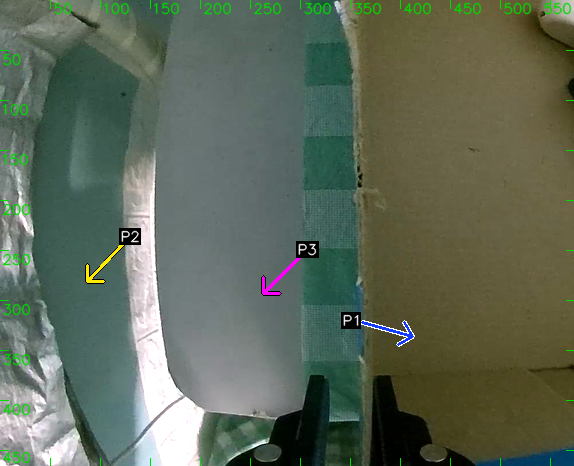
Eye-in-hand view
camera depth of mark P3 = 7 inches
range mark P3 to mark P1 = 3 inches
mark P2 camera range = 17 inches
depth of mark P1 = 6 inches
